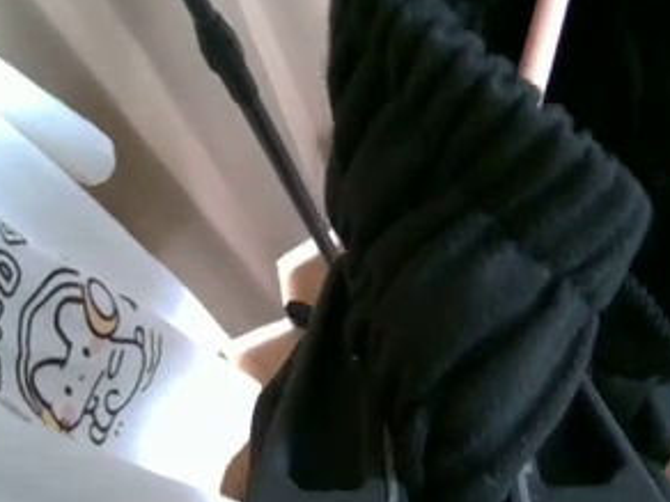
Input: Find the distance between the spot at (209, 177) and the camera.
a. 114.4cm
b. 232.9cm
c. 56.2cm
Output: a
Input: distance from the spot at (8, 473) to the spot at (187, 26)?
a. 64.7cm
b. 119.6cm
Output: a
Input: What distance is the spot at (8, 473) from the camera at?
a. 69.2cm
b. 107.0cm
c. 44.7cm
Output: c
Input: quick q: the spot at (102, 46) farther from cam than the spot at (237, 283)?
a. Yes
b. No
Output: b
Input: How far from the camera would you say the spot at (21, 205) is?
a. 35.7cm
b. 61.1cm
c. 20.8cm
Output: b
Input: In the actual world, the spot at (21, 205) is how far from the spot at (209, 177)?
a. 54.2cm
b. 88.8cm
c. 145.5cm
Output: a
Input: depth of the spot at (187, 26)
a. 94.7cm
b. 47.6cm
Output: a
